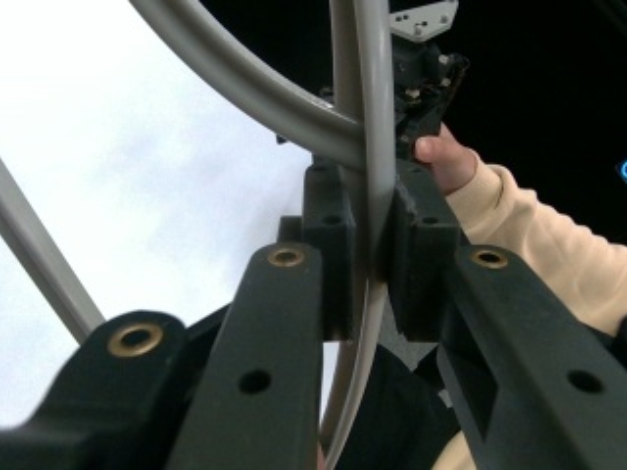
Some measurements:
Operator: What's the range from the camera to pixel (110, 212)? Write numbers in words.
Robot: Thirty-five centimetres.
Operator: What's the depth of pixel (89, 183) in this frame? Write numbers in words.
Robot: Thirty-five centimetres.
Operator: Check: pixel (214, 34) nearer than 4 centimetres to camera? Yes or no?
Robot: No.
